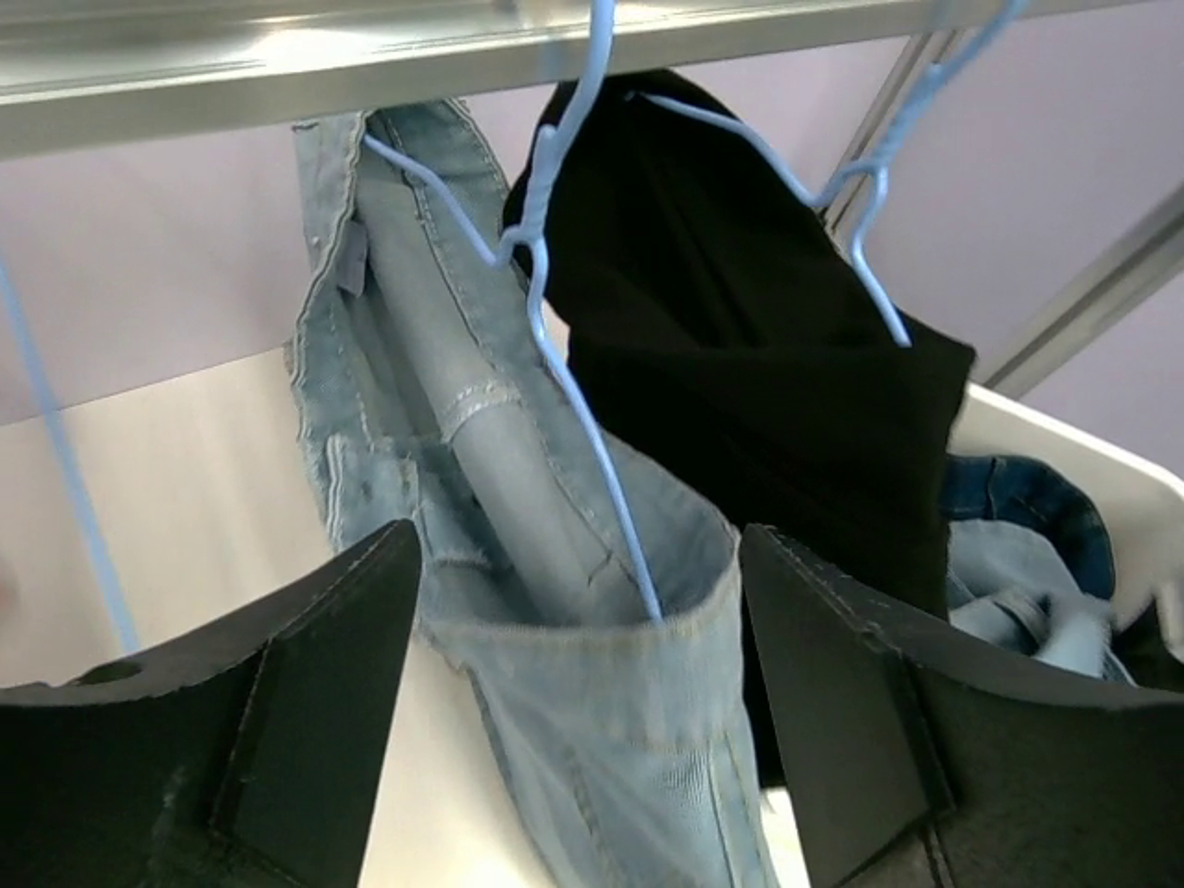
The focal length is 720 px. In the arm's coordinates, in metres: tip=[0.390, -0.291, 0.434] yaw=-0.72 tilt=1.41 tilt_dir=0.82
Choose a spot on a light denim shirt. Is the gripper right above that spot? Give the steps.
Light denim shirt: pixel (437, 424)
Going straight down, the gripper lands at: (545, 631)
Error right in the picture ≈ -0.041 m
Error up in the picture ≈ 0.094 m
Picture right, in the arm's axes = (cos(yaw), sin(yaw)) = (cos(-0.72), sin(-0.72)) = (0.752, -0.659)
Picture up, in the arm's axes = (-sin(yaw), cos(yaw)) = (0.659, 0.752)
Move = error right × picture right + error up × picture up = -0.041 × (0.752, -0.659) + 0.094 × (0.659, 0.752) = (0.031, 0.098) m
Goal = tip + move = (0.390, -0.291) + (0.031, 0.098) = (0.421, -0.193) m
Length of the move = √(0.031² + 0.098²) = 0.103 m
Lined up (within 0.02 m)? 0.103 ≥ 0.02, so no
